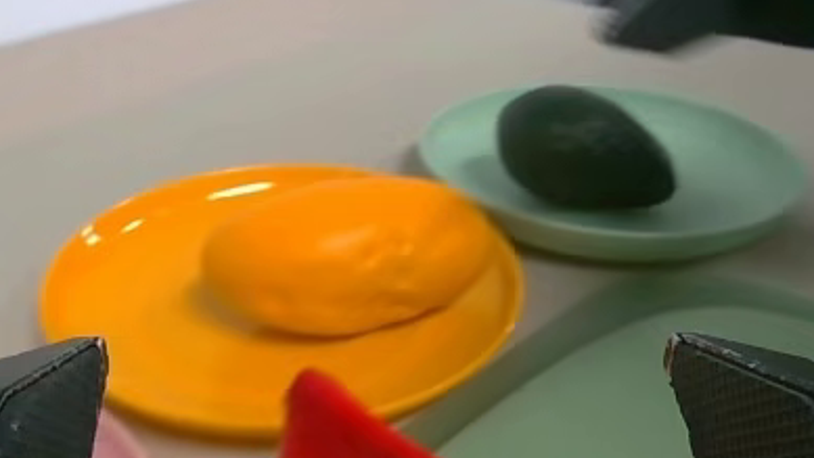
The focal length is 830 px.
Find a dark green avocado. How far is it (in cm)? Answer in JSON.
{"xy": [584, 149], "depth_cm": 38.0}
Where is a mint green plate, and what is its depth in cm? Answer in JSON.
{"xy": [731, 185], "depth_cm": 42.3}
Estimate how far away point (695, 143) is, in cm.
47.0
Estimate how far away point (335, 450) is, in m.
0.180
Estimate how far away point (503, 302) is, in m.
0.325
